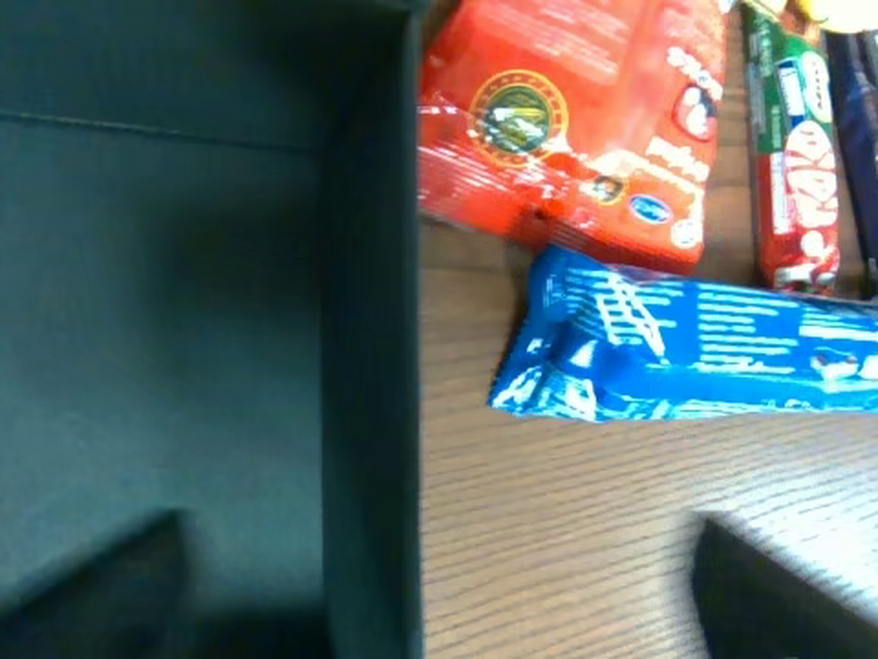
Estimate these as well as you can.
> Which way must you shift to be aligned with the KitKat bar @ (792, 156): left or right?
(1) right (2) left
(1) right
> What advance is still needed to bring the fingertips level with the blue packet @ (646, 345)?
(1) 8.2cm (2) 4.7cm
(1) 8.2cm
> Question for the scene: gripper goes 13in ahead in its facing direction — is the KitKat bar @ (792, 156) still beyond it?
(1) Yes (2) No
(2) No
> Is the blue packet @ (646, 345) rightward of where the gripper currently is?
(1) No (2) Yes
(2) Yes
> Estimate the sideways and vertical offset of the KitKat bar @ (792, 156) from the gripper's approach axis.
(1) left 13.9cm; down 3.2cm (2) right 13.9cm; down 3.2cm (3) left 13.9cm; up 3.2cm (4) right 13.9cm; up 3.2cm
(4) right 13.9cm; up 3.2cm
